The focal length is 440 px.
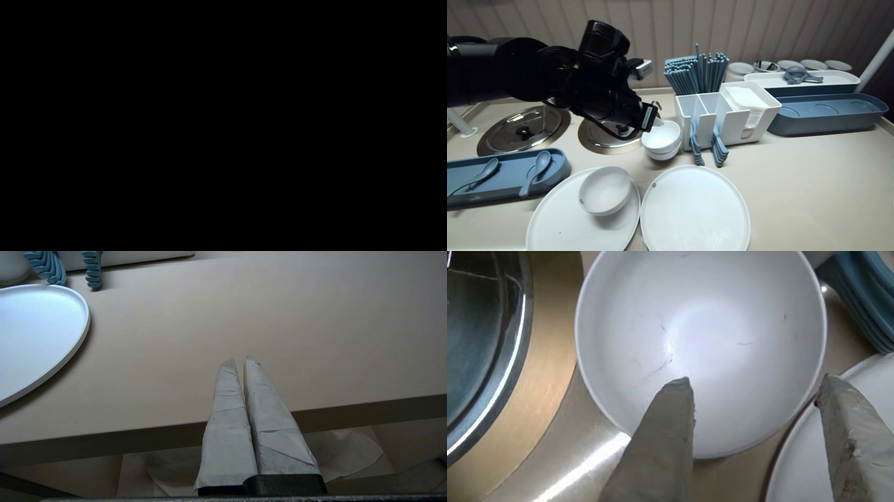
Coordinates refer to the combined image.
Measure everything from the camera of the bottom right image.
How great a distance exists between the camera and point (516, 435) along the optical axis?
0.871 ft

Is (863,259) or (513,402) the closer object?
(863,259)

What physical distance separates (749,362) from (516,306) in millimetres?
146

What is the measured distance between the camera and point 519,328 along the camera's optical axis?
0.275 meters

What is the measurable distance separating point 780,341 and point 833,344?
0.255 feet

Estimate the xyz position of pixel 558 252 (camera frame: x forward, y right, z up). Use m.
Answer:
(0.283, -0.068, 0.075)

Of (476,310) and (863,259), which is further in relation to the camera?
(476,310)

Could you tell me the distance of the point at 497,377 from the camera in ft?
0.885

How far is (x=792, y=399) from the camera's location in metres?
0.193

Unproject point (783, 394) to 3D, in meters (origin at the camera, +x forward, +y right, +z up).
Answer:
(0.199, 0.053, -0.008)

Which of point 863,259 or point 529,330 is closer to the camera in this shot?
point 863,259

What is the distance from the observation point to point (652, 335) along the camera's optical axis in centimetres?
23.2

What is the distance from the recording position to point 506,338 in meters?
0.274

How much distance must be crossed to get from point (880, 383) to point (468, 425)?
0.250 m

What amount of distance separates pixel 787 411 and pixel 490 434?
0.175 metres

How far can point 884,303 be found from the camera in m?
0.222

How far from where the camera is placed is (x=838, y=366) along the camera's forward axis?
26.6cm
